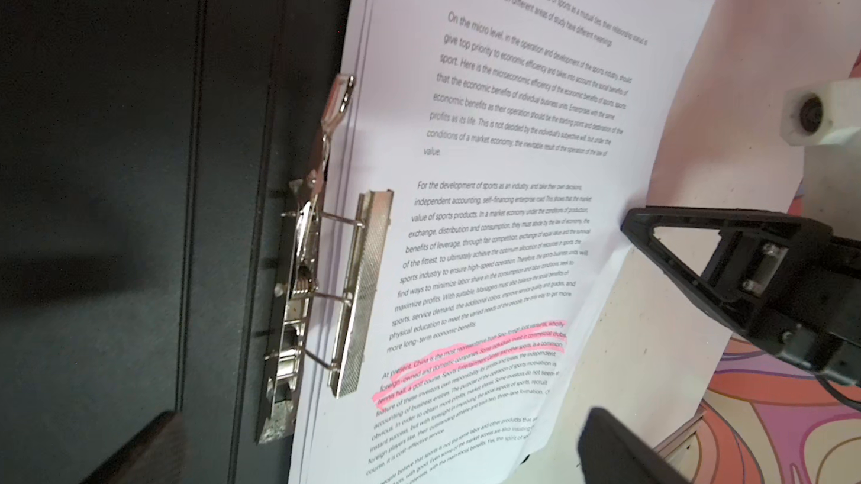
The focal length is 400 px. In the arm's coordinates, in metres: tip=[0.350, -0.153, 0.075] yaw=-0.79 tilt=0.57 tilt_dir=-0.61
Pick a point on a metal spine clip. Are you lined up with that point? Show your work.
Metal spine clip: at (299, 290)
Spot straight below the gripper: (285, 316)
Gap right in the picture: about 0.006 m
Gap up in the picture: about 0.010 m
Picture right, in the arm's axes = (cos(yaw), sin(yaw)) = (cos(-0.79), sin(-0.79)) = (0.704, -0.710)
Picture up, in the arm's axes = (-sin(yaw), cos(yaw)) = (0.710, 0.704)
Move = gap right * picture right + gap up * picture up = 0.006 * (0.704, -0.710) + 0.010 * (0.710, 0.704) = (0.011, 0.003) m
Target = tip + move = (0.350, -0.153) + (0.011, 0.003) = (0.361, -0.150) m
Distance to move = sqrt(0.011^2 + 0.003^2) = 0.011 m
Lined up (within 0.02 m)? 0.011 < 0.02, so yes
